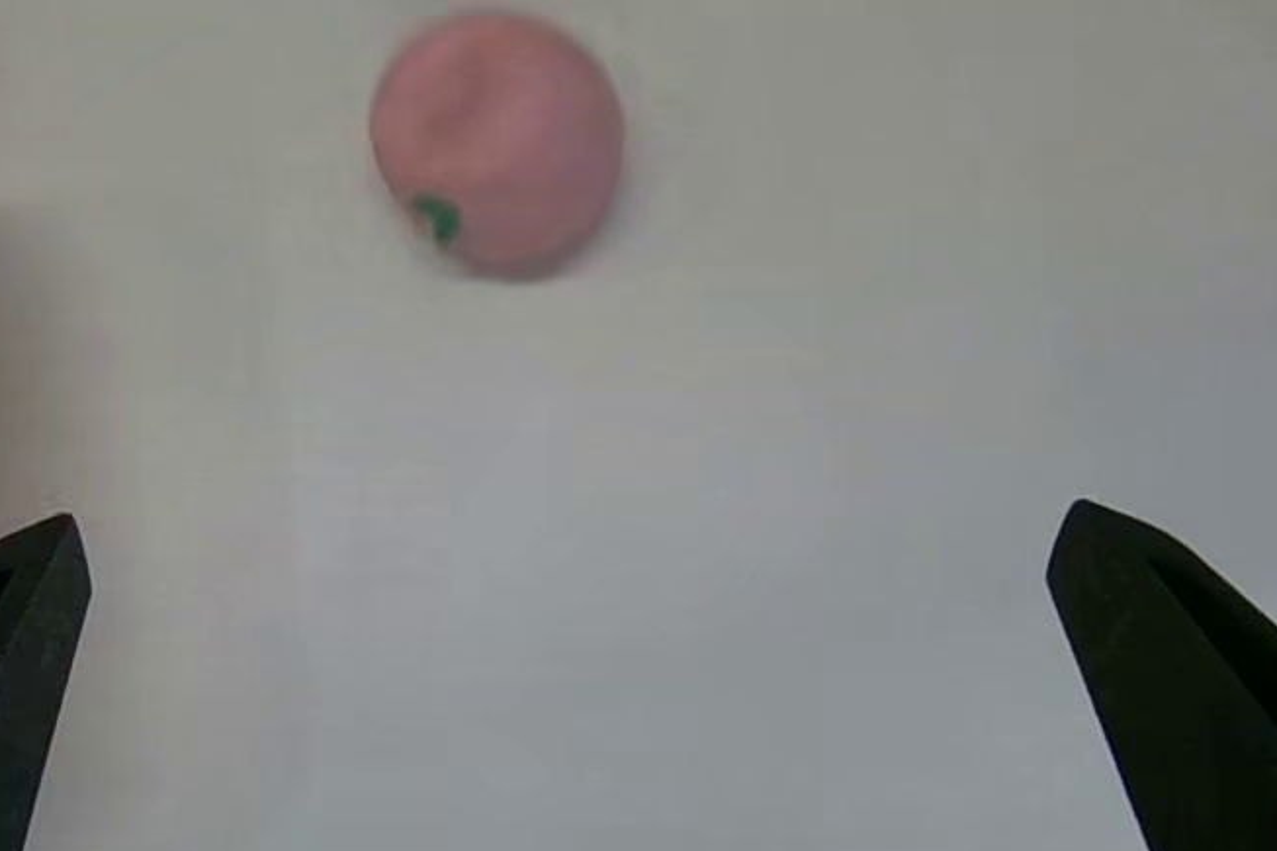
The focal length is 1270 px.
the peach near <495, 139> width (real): 73 mm
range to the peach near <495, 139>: 328 mm
